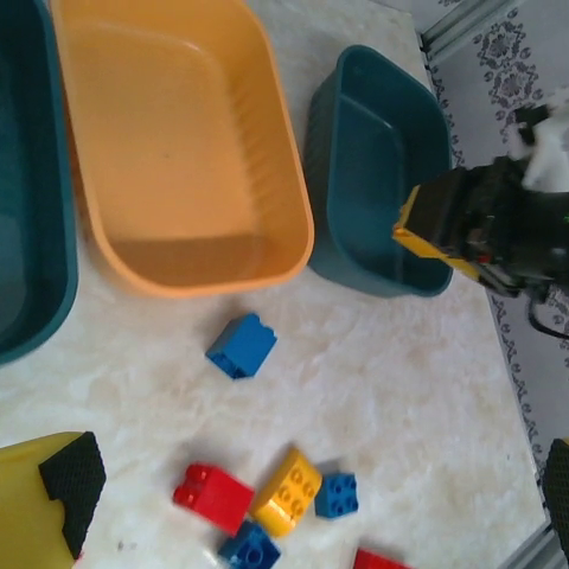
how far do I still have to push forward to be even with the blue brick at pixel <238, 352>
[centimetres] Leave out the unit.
21.8
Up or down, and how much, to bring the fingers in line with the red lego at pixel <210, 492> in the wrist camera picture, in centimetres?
18.4 down
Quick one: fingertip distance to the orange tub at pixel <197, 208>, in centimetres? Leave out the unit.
31.8
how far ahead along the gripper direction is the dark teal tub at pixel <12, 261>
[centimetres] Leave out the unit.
19.8
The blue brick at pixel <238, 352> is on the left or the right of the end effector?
left
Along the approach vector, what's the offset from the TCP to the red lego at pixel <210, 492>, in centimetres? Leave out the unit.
14.7
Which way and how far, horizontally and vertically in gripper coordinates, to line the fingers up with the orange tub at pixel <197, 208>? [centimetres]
10.2 left and 3.6 down
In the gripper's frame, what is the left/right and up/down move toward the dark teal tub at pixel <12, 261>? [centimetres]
19.6 left and 4.0 down
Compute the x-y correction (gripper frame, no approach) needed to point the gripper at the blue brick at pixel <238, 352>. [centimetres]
6.2 left and 12.1 down
